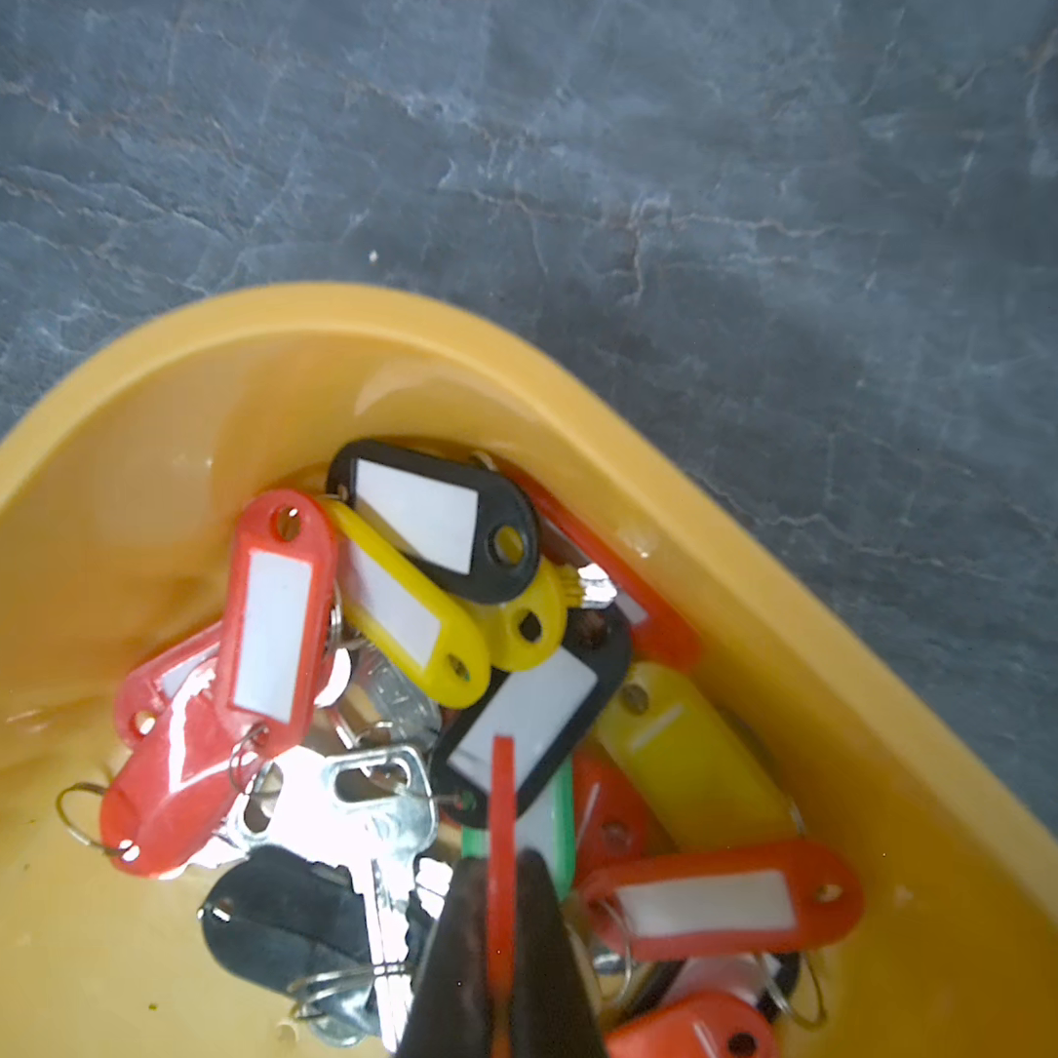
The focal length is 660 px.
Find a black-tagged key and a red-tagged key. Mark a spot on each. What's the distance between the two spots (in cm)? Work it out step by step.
Black-tagged key: at (448, 512), depth ≈ 11.7 cm
Red-tagged key: at (772, 898), depth ≈ 11.4 cm
Gap across the image ≈ 8.4 cm
Depth gap = 11.7 − 11.4 = 0.3 cm
Distance = √(gap across the image² + depth gap²) = √(8.4² + 0.3²) = 8.4 cm
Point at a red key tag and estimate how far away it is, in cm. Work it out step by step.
Location: (285, 557)
Edge pixels: (224, 615), (329, 630)
Size in pixels = √((329 − 224)² + (630 − 615)²) = 106 px
Real size ≈ 2.1 cm
Distance = focal length × real size / size in pixels = 660 × 2.1 / 106 = 13.1 cm
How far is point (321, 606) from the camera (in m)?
0.124
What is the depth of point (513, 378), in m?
0.077
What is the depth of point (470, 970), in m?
0.071
